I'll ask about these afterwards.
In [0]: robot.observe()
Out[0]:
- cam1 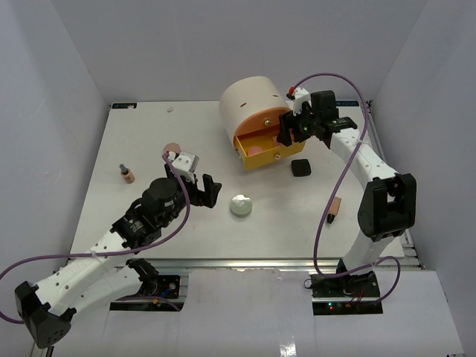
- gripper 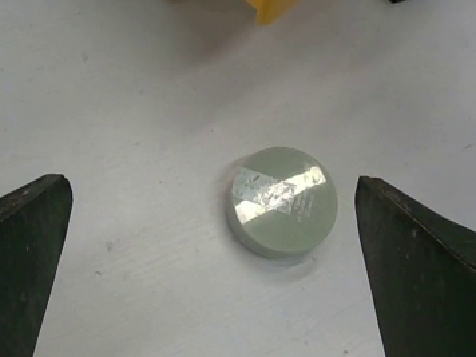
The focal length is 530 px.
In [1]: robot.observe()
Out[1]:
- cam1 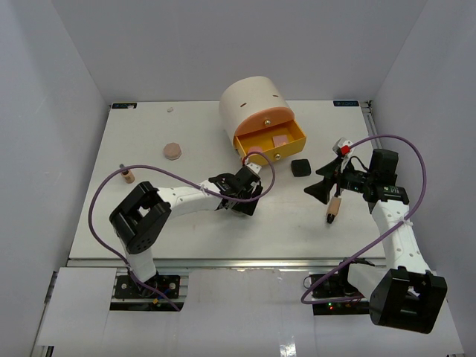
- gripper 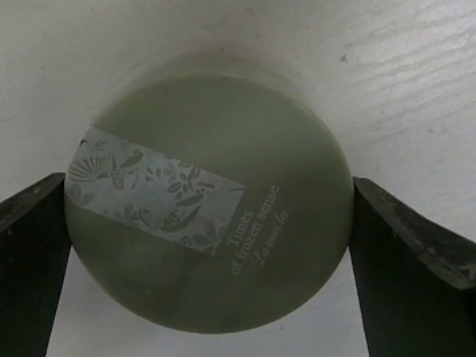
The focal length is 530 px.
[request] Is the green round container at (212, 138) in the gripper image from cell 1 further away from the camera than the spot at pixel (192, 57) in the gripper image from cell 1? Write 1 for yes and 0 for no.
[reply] 0
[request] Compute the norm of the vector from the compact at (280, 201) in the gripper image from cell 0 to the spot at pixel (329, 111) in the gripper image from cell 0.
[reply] The distance is about 10.6 cm.
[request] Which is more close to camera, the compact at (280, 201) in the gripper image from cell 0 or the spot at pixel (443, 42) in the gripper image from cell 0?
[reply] Should be the compact at (280, 201) in the gripper image from cell 0.
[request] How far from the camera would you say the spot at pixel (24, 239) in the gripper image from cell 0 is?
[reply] Looks like 12.1 cm.
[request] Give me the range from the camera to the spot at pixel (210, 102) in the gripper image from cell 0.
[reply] I'd say 41.3 cm.
